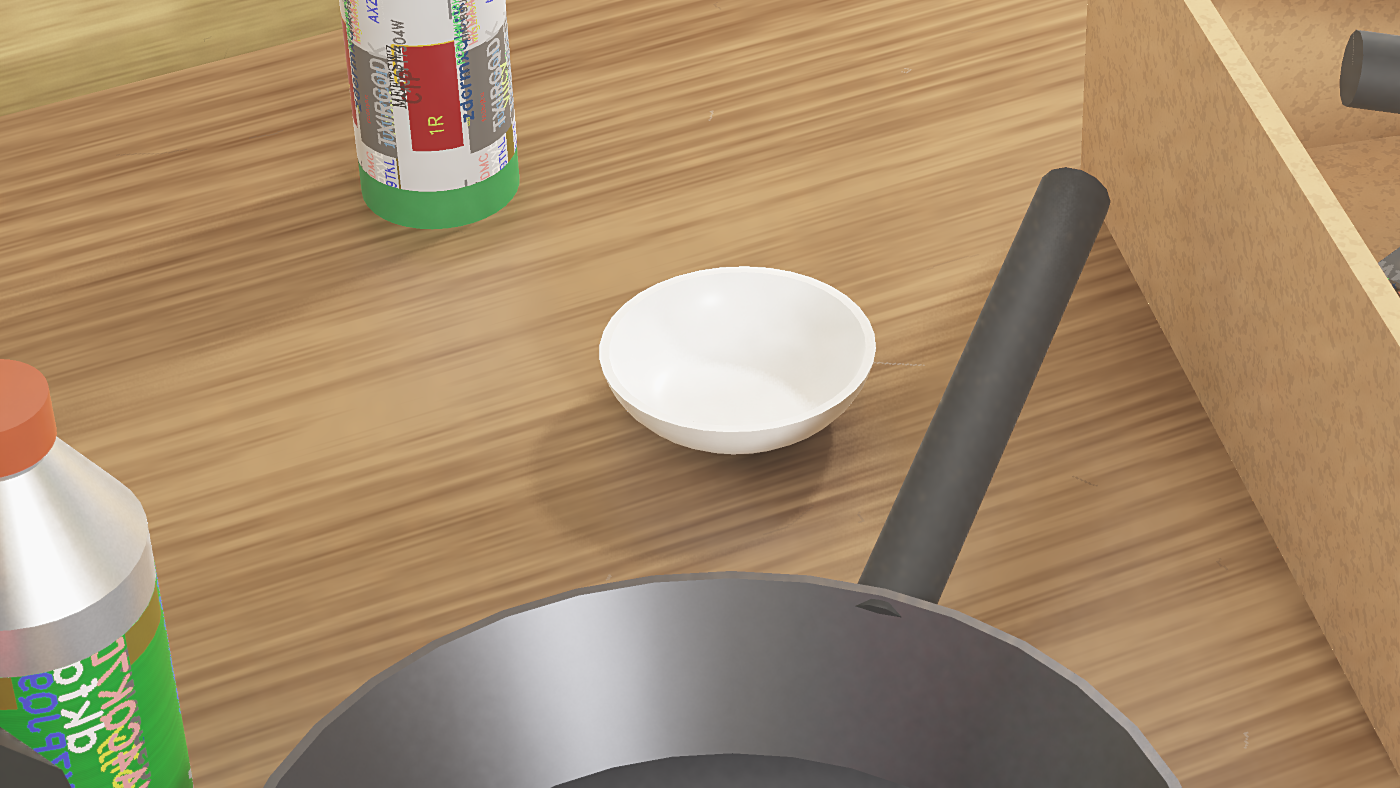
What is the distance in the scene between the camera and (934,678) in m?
0.884

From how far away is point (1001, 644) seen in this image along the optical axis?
0.873 metres

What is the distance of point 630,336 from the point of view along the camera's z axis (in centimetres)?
103.0

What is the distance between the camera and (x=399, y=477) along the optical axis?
1.007 meters

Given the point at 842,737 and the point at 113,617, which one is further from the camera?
the point at 842,737

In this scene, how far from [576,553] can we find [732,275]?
0.117m

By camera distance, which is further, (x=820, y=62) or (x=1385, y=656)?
(x=820, y=62)

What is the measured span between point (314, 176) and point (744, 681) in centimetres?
31.6

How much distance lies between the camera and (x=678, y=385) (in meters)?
1.031

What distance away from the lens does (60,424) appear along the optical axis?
1.033 metres

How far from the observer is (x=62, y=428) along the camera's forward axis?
103.2 cm

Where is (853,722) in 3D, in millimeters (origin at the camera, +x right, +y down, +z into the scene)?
(41, 87, 894)

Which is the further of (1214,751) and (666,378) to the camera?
(666,378)

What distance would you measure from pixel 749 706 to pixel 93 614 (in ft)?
0.608

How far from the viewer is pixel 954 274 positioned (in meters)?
1.080

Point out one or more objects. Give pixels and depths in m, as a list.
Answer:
- bowl [737, 358]: 1.041 m

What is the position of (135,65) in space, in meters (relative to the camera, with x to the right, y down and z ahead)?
(-0.212, -0.124, 1.268)

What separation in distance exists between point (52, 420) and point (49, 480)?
0.014 m
